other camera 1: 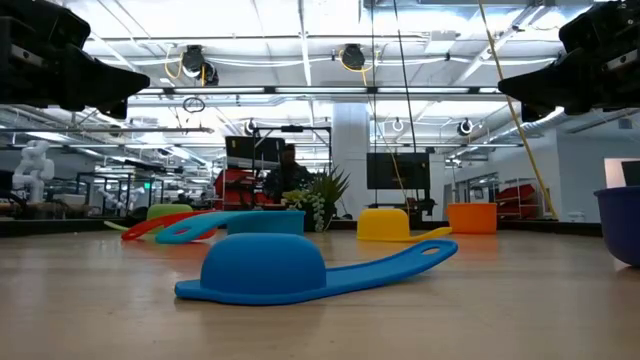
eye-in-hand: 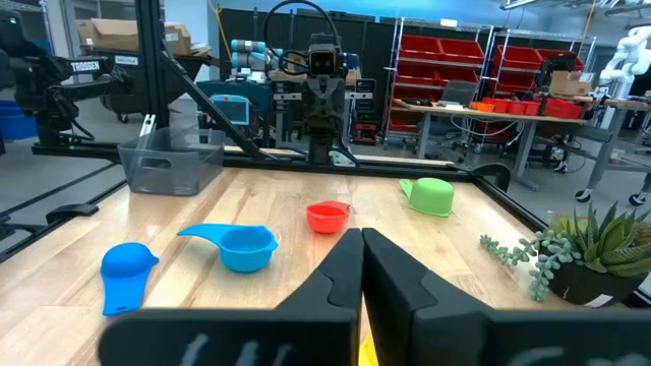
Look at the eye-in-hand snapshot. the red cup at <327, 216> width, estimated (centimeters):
6
